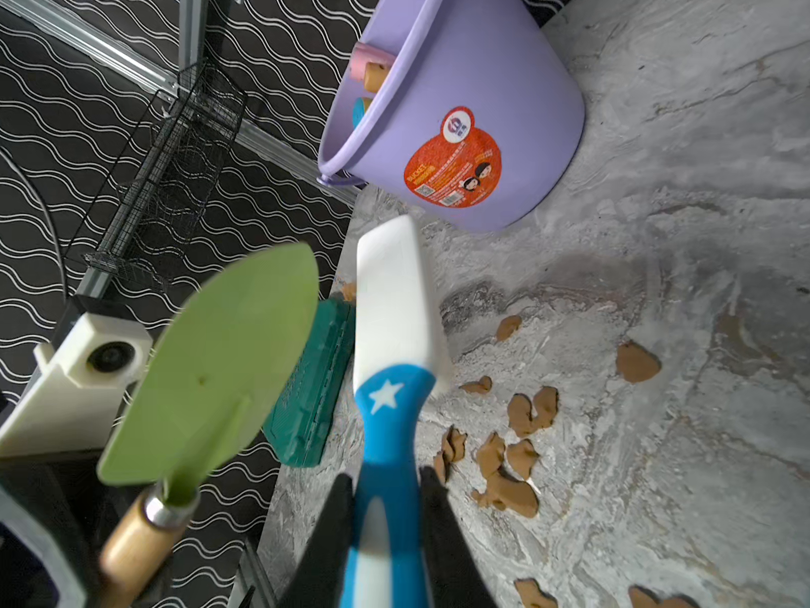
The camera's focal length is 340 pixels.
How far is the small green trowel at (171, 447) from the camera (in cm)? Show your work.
True size ≈ 14.3 cm
Opposite edges: (100, 567), (292, 244)
Size in pixels = √((292 - 100)² + (567 - 244)²) = 376 px
Depth = focal length × true size / size in pixels = 340 × 14.3 / 376 = 12.9 cm
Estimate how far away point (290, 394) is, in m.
0.56
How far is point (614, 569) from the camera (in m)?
0.18
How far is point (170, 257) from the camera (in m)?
0.65
